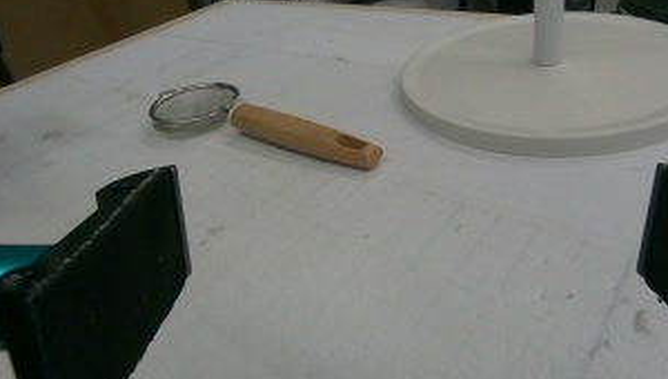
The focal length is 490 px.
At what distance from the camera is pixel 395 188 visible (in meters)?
0.263

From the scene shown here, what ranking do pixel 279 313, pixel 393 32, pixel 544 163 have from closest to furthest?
pixel 279 313 → pixel 544 163 → pixel 393 32

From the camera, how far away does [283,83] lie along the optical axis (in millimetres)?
414

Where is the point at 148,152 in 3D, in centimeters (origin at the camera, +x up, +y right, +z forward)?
(2.7, -13.3, 35.5)

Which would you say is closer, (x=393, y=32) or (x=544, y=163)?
(x=544, y=163)

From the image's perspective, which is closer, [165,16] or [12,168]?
[12,168]

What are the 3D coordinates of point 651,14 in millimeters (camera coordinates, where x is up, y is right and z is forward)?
(356, 647, 929)

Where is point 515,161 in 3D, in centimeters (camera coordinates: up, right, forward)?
(1.5, 10.0, 26.2)

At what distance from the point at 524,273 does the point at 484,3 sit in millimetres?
1617

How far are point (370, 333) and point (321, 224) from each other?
2.90 inches

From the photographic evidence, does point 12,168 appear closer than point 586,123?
No

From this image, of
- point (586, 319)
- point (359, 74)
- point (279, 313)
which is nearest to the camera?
point (586, 319)

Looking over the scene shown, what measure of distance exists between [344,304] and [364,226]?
0.161 feet

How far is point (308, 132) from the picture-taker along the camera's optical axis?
0.300 metres

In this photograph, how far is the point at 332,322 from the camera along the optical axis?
199 millimetres

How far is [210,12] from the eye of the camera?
0.668 m

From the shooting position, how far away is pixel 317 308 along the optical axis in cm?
20.7

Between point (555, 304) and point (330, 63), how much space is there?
308 millimetres

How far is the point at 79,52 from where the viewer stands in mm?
1839

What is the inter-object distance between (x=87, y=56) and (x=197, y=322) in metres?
0.525

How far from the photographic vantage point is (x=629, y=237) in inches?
7.99

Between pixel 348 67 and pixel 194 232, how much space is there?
0.707ft

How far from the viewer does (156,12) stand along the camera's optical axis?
6.517ft
